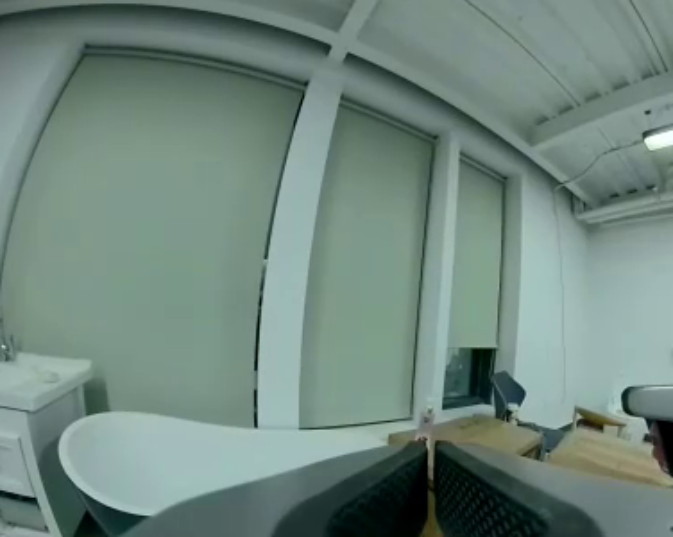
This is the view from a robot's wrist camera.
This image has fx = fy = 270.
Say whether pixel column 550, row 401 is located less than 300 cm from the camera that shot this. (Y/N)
Y.
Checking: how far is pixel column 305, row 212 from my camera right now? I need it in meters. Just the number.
1.473
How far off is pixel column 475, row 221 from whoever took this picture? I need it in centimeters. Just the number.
201.3
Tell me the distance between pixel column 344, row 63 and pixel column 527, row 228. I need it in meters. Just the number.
1.890
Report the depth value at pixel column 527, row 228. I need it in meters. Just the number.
1.923
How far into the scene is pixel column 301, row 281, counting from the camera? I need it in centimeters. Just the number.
142.4
